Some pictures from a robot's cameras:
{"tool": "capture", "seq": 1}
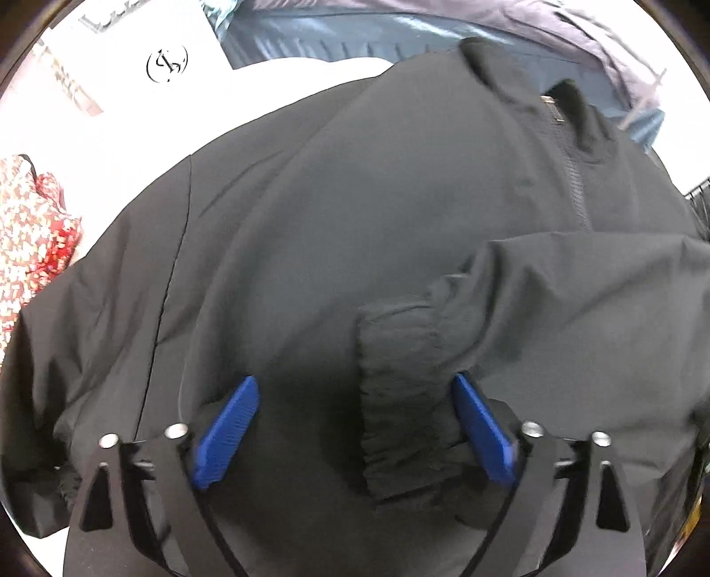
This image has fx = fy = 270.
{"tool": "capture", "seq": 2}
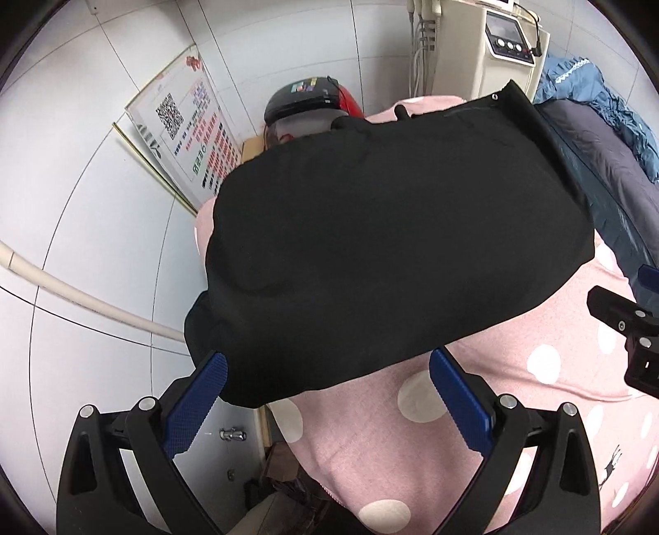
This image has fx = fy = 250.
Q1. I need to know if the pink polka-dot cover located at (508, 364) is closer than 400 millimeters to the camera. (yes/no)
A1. Yes.

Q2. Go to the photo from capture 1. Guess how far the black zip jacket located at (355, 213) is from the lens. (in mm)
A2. 122

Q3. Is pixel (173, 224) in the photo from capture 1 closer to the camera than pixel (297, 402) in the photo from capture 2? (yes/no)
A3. Yes.

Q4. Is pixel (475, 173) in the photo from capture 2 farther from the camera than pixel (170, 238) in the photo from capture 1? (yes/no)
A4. Yes.

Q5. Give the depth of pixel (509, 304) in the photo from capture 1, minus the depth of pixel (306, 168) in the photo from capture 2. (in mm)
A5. -160

